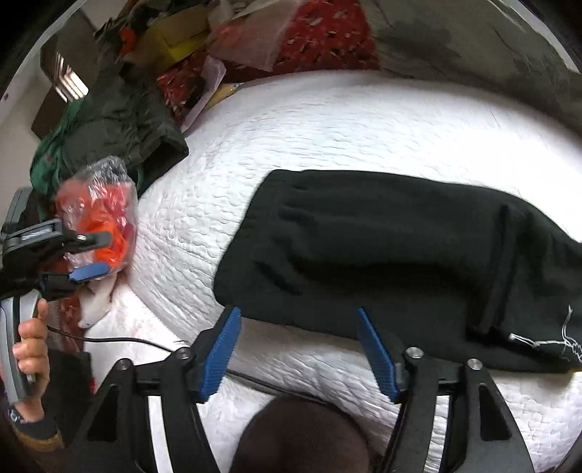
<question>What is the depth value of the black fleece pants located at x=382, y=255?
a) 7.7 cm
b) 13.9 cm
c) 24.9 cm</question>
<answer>b</answer>
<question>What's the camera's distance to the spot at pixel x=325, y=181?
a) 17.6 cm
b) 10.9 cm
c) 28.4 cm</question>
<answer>a</answer>
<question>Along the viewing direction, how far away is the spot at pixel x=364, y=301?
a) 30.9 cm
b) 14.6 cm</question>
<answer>b</answer>
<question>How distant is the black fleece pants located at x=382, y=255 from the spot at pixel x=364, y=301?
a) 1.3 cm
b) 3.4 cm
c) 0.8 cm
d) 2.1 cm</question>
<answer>b</answer>
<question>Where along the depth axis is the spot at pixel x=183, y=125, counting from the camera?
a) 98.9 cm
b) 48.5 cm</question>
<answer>b</answer>
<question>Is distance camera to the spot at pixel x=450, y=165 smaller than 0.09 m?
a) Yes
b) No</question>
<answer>b</answer>
